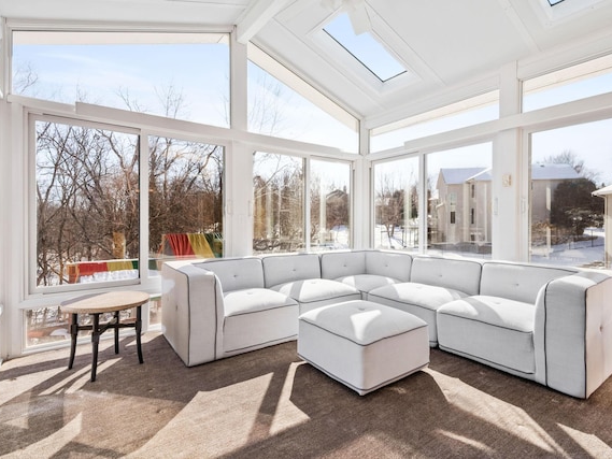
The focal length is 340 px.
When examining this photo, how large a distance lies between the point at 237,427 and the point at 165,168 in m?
2.71

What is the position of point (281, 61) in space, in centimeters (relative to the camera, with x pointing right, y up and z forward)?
(-32, 218, 445)

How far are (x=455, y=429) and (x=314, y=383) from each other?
3.07 feet

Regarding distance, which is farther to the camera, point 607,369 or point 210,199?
point 210,199

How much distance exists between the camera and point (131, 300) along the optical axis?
2707 mm

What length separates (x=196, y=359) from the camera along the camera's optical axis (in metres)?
2.69

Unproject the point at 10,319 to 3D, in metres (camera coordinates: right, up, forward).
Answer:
(-2.47, -0.76, 2.91)

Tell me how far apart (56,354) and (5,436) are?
4.21 feet

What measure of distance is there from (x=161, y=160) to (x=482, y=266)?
3.48m

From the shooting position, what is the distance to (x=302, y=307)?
3359mm

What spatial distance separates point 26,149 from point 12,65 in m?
0.71

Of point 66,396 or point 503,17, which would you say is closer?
point 66,396

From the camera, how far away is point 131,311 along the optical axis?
3525mm

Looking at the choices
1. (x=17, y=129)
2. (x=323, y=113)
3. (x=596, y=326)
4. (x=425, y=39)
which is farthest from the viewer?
(x=323, y=113)

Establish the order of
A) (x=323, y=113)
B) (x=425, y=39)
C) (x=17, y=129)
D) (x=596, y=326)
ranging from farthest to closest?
(x=323, y=113), (x=425, y=39), (x=17, y=129), (x=596, y=326)

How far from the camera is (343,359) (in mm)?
2296

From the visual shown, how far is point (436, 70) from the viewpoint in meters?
3.89

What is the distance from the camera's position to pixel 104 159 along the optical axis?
3.33 meters

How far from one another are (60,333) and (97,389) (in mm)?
1213

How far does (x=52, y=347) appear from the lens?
3.11 m

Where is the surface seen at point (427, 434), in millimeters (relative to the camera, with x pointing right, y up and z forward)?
(651, -1099, 1810)

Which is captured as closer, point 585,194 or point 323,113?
point 585,194

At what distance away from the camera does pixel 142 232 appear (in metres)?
3.50
